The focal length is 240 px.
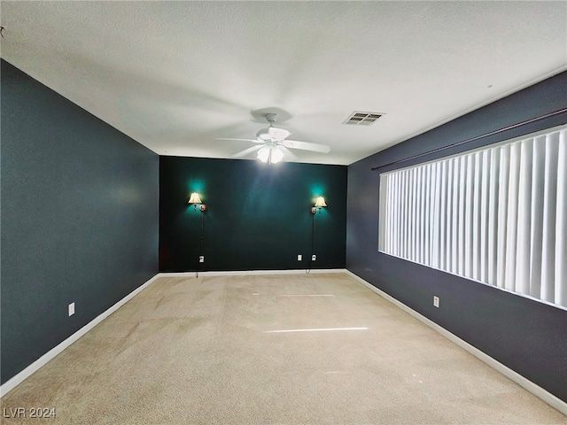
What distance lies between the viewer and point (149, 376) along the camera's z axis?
79.0 inches

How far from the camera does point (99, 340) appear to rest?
2.55 meters

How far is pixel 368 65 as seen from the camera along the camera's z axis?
5.67 ft

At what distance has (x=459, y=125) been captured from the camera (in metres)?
2.61

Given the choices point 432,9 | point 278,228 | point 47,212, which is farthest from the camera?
point 278,228

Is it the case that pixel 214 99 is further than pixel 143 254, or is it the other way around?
pixel 143 254

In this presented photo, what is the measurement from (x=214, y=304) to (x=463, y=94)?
3880 mm

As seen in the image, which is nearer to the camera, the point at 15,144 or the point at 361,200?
the point at 15,144

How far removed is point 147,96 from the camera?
2.26m

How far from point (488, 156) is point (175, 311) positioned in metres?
4.09

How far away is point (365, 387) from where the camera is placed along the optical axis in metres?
1.93

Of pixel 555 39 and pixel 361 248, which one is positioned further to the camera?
pixel 361 248

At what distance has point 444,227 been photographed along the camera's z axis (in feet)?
9.34

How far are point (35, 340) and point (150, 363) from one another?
97 centimetres

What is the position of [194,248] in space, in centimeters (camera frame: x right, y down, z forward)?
(-189, 76, 509)

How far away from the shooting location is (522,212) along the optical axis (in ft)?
6.59

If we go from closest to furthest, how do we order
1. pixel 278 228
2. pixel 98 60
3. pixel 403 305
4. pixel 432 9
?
pixel 432 9 → pixel 98 60 → pixel 403 305 → pixel 278 228

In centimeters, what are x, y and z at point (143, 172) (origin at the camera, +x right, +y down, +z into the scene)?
(-245, -71, 420)

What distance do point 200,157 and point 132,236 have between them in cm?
209

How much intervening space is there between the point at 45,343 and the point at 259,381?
1.97m

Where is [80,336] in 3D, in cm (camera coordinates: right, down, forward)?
(-220, 134, 259)

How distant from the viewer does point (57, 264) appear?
2.29 m

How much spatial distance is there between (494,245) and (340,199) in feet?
11.4
